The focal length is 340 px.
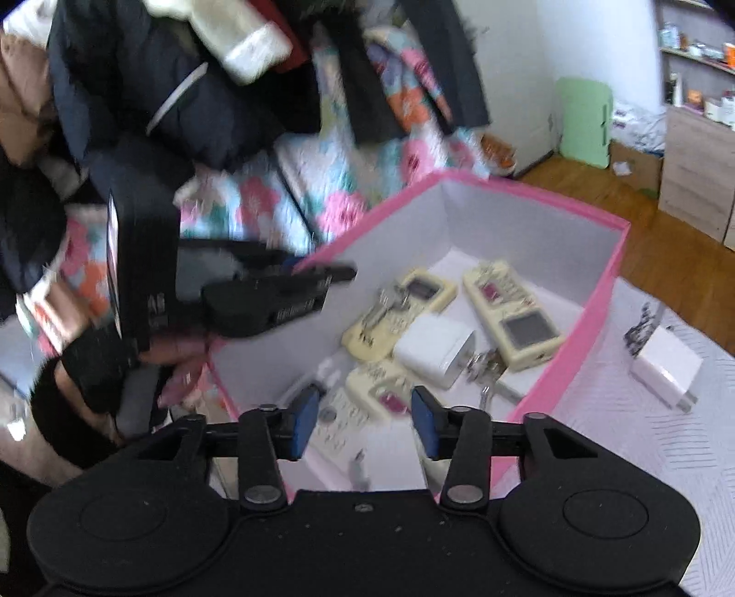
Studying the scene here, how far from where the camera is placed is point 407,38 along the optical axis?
2.548 feet

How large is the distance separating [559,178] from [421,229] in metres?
1.97

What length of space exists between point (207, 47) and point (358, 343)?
24.02 inches

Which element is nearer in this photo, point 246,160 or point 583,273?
point 583,273

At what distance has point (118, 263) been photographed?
12.7 cm

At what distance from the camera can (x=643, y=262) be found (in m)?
1.14

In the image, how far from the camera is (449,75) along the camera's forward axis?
77.6 cm

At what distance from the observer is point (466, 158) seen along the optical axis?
3.656 ft

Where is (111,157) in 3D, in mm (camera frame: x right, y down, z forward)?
(-450, -290, 445)

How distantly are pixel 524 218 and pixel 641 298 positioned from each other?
0.512ft

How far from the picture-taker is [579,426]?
0.719ft

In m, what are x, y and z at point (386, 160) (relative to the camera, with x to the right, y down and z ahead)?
(0.079, -0.504, 1.016)

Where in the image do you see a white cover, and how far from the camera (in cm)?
(643, 436), 18.8 cm

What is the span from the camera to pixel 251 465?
6.6 centimetres

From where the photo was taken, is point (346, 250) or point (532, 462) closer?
point (532, 462)

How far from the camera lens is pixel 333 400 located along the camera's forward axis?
0.990ft

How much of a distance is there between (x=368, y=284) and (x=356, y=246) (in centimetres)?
4.7

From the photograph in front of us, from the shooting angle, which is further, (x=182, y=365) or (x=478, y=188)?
(x=478, y=188)
